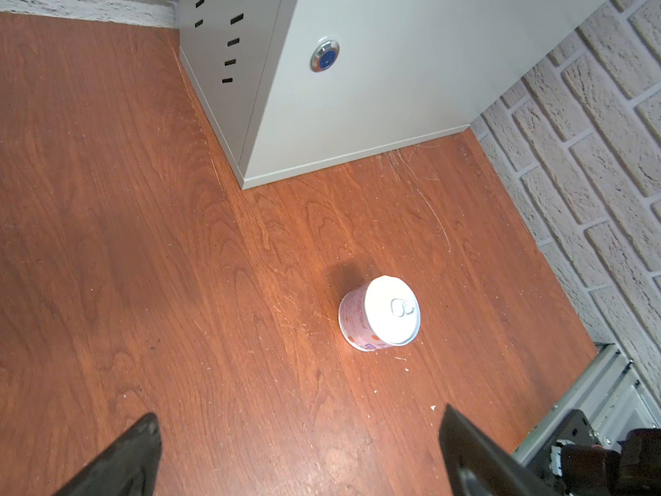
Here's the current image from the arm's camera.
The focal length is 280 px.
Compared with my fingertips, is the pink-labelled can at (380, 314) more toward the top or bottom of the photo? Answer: Top
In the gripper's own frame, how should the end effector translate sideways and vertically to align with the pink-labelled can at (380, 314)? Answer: Right 9.1 cm, down 10.1 cm
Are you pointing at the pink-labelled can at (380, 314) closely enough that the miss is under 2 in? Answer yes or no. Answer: No
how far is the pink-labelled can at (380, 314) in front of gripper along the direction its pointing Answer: Roughly 19.5 cm
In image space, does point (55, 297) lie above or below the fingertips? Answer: Above
